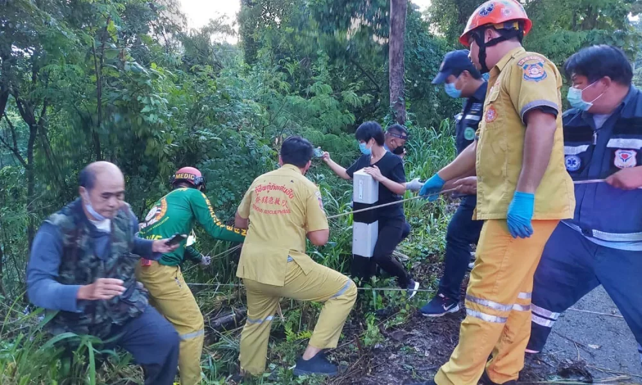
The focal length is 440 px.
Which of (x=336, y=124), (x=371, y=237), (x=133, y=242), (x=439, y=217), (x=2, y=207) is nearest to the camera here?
(x=133, y=242)

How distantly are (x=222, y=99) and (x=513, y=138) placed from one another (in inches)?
158

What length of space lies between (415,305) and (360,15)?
8037 millimetres

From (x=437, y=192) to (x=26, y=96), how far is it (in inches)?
174

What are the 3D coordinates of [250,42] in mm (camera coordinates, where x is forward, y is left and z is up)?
(13055, 2067, 4408)

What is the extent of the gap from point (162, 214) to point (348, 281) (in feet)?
4.77

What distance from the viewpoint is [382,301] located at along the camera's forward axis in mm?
3963

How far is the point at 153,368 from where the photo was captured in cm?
262

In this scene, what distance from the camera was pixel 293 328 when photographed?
13.4ft

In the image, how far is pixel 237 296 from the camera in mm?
4781

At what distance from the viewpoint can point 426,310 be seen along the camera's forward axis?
11.7 ft

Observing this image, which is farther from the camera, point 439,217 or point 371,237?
point 439,217

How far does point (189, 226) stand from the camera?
338cm

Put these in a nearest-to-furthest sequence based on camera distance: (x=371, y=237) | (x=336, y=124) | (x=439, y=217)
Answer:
(x=371, y=237) < (x=439, y=217) < (x=336, y=124)

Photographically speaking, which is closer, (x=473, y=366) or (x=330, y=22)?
(x=473, y=366)

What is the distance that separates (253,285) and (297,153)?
102cm

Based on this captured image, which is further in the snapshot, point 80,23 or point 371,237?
point 80,23

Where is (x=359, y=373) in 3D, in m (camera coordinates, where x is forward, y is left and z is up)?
(3.12, -0.27, -1.27)

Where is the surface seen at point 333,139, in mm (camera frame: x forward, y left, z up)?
(7867, -222, 939)

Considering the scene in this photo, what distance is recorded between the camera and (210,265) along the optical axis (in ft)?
16.4

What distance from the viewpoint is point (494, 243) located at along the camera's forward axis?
225cm

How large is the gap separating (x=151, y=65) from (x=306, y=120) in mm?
3482

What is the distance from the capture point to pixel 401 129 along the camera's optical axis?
4.54m
